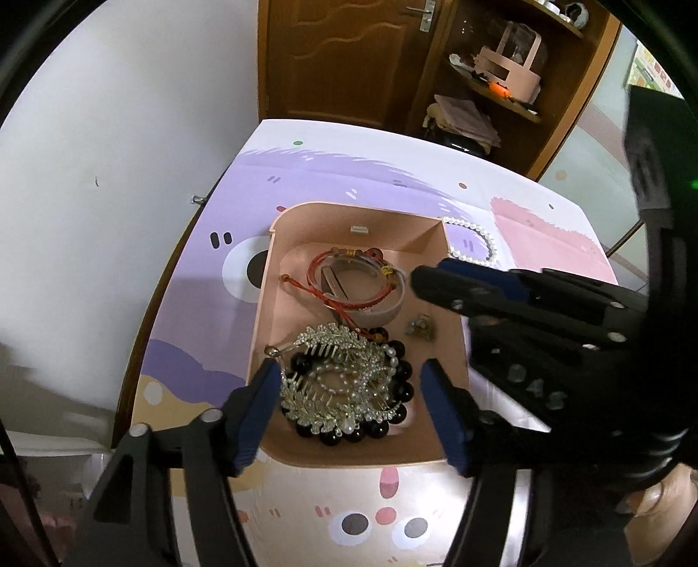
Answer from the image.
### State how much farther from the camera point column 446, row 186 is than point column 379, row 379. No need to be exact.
Estimated 15 centimetres.

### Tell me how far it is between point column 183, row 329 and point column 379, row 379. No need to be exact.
Looks like 15 centimetres.

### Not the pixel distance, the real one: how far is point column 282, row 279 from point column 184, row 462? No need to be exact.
About 16 centimetres.

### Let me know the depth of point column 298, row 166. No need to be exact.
About 29 centimetres from the camera.

